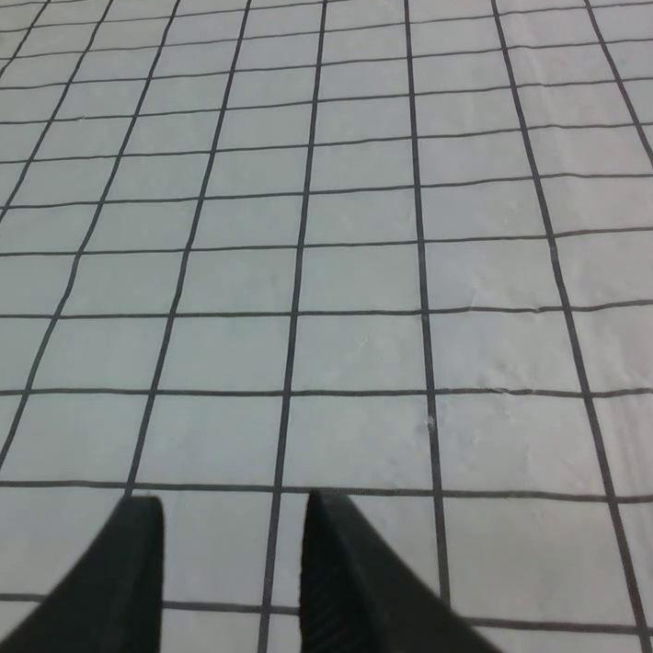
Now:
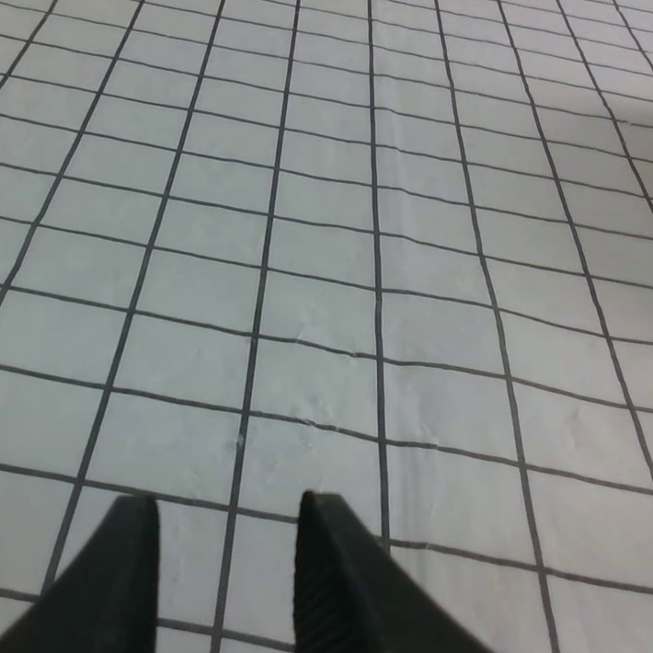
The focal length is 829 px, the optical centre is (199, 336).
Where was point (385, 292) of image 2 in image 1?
[559, 237]
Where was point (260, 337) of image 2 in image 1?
[431, 312]
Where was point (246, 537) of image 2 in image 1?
[457, 520]
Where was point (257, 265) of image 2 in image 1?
[412, 240]
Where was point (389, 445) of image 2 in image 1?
[596, 398]
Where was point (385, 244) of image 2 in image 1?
[548, 186]
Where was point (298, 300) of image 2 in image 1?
[464, 266]
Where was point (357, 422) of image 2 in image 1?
[555, 380]
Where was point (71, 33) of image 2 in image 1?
[186, 59]
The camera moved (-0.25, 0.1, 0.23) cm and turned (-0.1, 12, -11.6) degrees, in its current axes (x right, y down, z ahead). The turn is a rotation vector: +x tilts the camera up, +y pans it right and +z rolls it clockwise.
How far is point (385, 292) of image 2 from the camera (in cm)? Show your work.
Same point in image 1: (559, 237)
Lens distortion: small
Corrected for the turn = (559, 237) rotated by (0.1, -12, 11.6) degrees = (380, 295)
Parallax in x = 380 - 385 = -5 px, too small to triangulate
Depth ~ 32.8 cm
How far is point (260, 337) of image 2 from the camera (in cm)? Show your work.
Same point in image 1: (431, 312)
Lens distortion: small
Corrected for the turn = (431, 312) rotated by (0.1, -12, 11.6) degrees = (253, 340)
Parallax in x = 253 - 260 = -7 px, too small to triangulate
Depth ~ 29.7 cm
